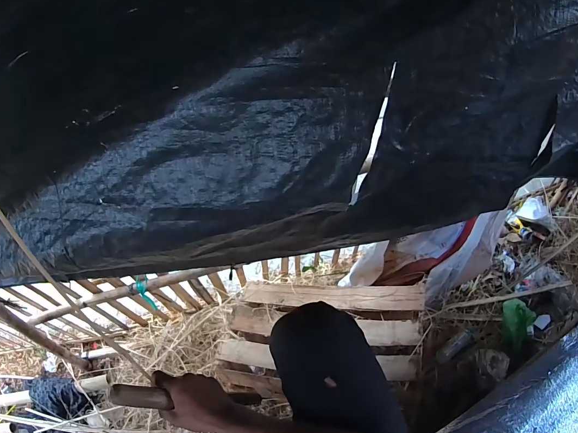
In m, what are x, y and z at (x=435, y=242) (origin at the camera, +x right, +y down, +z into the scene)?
(0.478, 0.080, 1.014)

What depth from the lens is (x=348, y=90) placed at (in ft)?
1.367

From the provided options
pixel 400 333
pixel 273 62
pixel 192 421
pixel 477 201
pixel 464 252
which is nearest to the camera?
pixel 192 421

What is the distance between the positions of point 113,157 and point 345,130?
14.73 inches

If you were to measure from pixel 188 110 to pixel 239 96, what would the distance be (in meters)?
0.082

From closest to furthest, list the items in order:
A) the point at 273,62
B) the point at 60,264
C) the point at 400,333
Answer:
the point at 273,62, the point at 60,264, the point at 400,333

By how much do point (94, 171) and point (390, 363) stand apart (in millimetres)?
838

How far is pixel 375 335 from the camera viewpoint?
2.940 ft

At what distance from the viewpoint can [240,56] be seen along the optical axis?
0.414 metres

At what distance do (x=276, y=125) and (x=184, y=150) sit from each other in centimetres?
14.7

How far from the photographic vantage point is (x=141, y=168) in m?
0.502

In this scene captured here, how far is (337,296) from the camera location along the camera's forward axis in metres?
1.042

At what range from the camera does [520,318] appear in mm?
1029

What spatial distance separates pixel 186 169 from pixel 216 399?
336mm

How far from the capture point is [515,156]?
1.956 ft

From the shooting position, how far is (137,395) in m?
0.364

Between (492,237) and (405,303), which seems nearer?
(405,303)

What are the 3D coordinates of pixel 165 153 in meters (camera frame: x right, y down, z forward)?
(-0.191, -0.101, 0.489)

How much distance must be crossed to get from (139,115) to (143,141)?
51 millimetres

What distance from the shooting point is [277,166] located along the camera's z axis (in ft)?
1.555

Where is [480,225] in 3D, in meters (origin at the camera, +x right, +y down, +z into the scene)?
(0.642, 0.020, 0.984)

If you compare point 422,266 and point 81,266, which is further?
point 422,266

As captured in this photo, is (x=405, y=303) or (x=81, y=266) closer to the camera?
(x=81, y=266)
